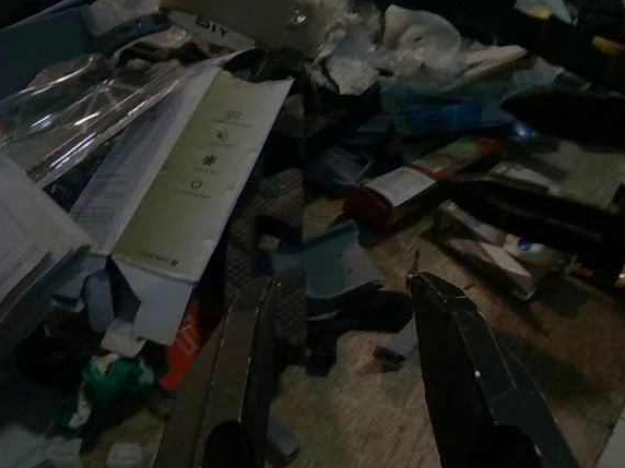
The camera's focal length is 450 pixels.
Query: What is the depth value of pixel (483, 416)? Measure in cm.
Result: About 7.0 centimetres.
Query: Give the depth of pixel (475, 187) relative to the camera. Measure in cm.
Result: About 23.6 centimetres.
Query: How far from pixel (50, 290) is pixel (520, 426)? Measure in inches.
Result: About 6.0 inches.
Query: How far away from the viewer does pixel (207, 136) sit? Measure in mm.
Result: About 230 millimetres.
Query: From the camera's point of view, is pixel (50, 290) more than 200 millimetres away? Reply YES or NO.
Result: NO.
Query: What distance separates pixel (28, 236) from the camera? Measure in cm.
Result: About 15.6 centimetres.
